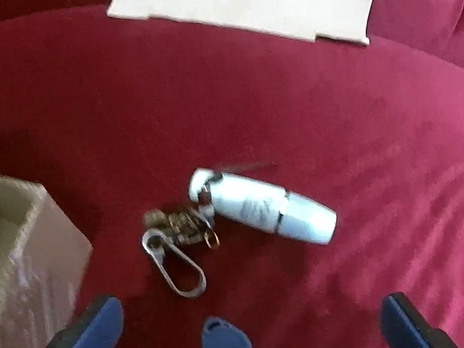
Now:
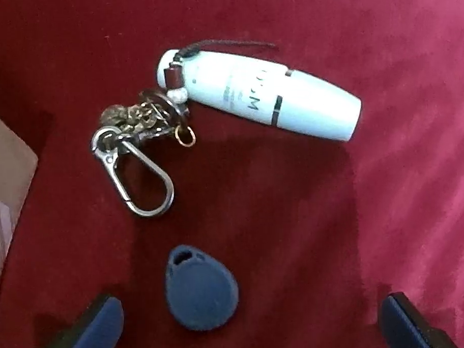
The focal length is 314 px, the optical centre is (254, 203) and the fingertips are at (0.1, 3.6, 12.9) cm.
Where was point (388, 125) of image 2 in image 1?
[358, 225]
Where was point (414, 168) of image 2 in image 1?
[375, 257]
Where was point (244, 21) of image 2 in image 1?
[249, 134]
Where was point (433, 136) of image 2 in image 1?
[393, 229]
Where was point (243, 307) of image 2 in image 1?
out of view
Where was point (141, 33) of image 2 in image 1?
[166, 137]
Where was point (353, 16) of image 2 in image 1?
[337, 126]
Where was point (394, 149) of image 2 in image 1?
[361, 243]
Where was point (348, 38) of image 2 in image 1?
[331, 149]
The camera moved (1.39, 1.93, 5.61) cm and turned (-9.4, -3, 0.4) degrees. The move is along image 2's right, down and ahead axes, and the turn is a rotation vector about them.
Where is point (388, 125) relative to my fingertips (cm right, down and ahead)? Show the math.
Match in image 1: (358, 225)
Lens distortion: too large to triangulate
Depth by eye ≈ 14.0 cm
Right of the camera ≈ 6.6 cm
Down from the camera ≈ -3.8 cm
Offset = (right, down, depth) - fingertips = (6.6, -3.8, 14.0) - (0.1, 3.6, 12.9) = (6.5, -7.4, 1.1) cm
Would closing now pinch that exact spot? no
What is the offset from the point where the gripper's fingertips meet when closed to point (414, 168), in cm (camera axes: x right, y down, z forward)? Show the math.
Match in image 1: (375, 257)
Lens distortion: too large to triangulate
Depth by eye ≈ 13.4 cm
Right of the camera ≈ 7.5 cm
Down from the camera ≈ -1.7 cm
Offset = (right, down, depth) - fingertips = (7.5, -1.7, 13.4) - (0.1, 3.6, 12.9) = (7.4, -5.3, 0.5) cm
Would closing now pinch that exact spot? no
